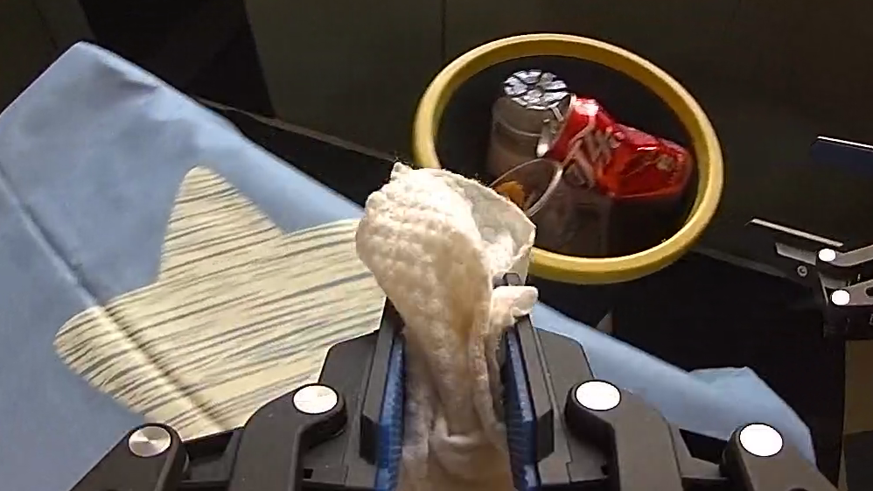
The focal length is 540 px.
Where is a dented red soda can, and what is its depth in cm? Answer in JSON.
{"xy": [627, 164], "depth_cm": 38.0}
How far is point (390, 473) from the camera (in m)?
0.068
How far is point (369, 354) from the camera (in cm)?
9.1
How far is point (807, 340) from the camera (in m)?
0.896
